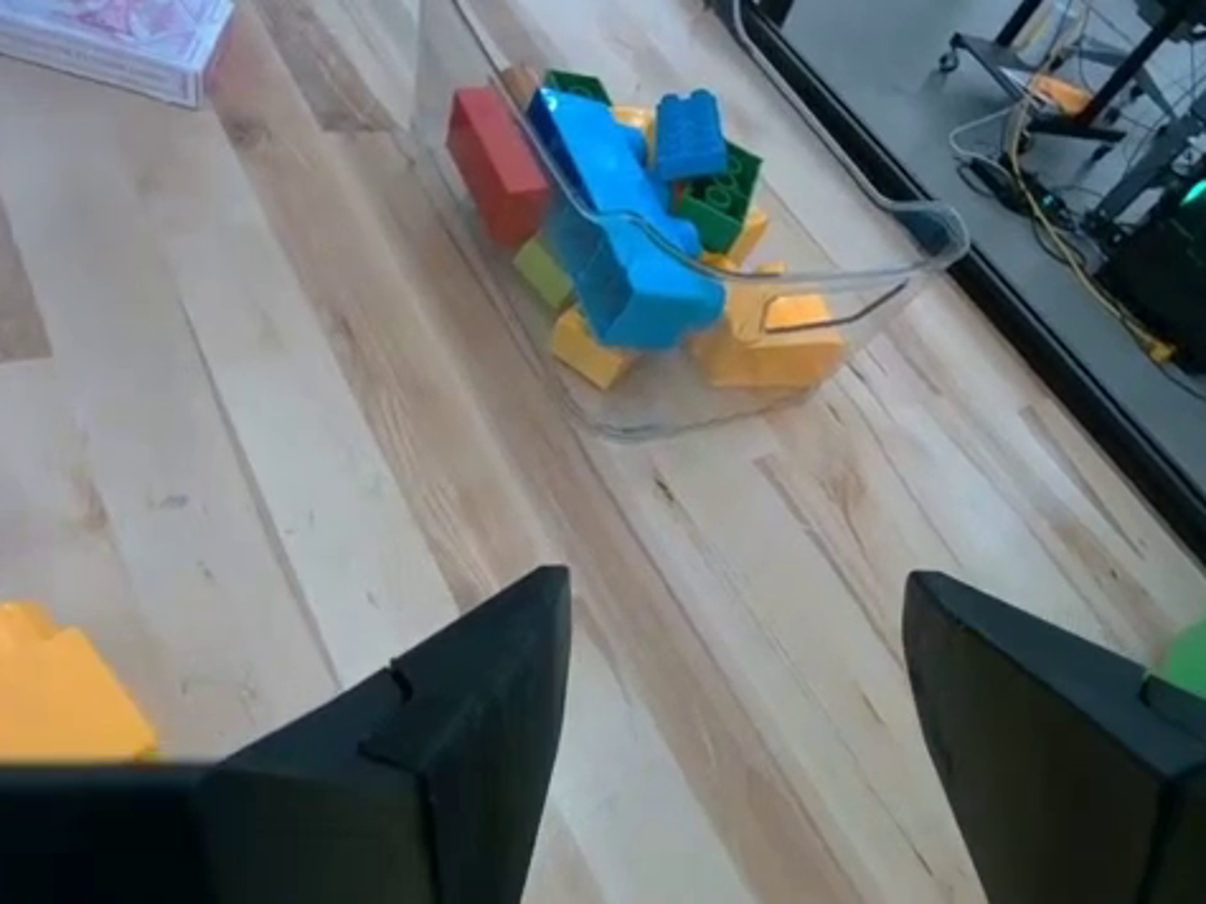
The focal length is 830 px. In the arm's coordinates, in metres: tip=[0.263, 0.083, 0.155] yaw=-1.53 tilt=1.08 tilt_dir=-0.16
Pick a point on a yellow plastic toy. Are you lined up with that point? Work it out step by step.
Yellow plastic toy: at (29, 702)
Going straight down, the gripper lands at: (480, 882)
Gap right in the picture ≈ -0.117 m
Gap up in the picture ≈ 0.022 m
Picture right, in the arm's axes = (cos(yaw), sin(yaw)) = (cos(-1.53), sin(-1.53)) = (0.041, -0.999)
Picture up, in the arm's axes = (-sin(yaw), cos(yaw)) = (0.999, 0.041)
Move = gap right · picture right + gap up · picture up = -0.117 · (0.041, -0.999) + 0.022 · (0.999, 0.041) = (0.017, 0.118) m
Target = tip + move = (0.263, 0.083) + (0.017, 0.118) = (0.280, 0.201) m
Length of the move = √(0.017² + 0.118²) = 0.119 m
Lined up (within 0.02 m)? 0.119 ≥ 0.02, so no
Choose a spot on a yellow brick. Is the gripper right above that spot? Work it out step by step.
Yellow brick: at (592, 359)
Going straight down, the gripper lands at: (480, 882)
Gap right in the picture ≈ 0.016 m
Gap up in the picture ≈ 0.204 m
Picture right, in the arm's axes = (cos(yaw), sin(yaw)) = (cos(-1.53), sin(-1.53)) = (0.041, -0.999)
Picture up, in the arm's axes = (-sin(yaw), cos(yaw)) = (0.999, 0.041)
Move = gap right · picture right + gap up · picture up = 0.016 · (0.041, -0.999) + 0.204 · (0.999, 0.041) = (0.204, -0.008) m
Target = tip + move = (0.263, 0.083) + (0.204, -0.008) = (0.467, 0.075) m
Length of the move = √(0.204² + (-0.008)²) = 0.204 m
Lined up (within 0.02 m)? 0.204 ≥ 0.02, so no
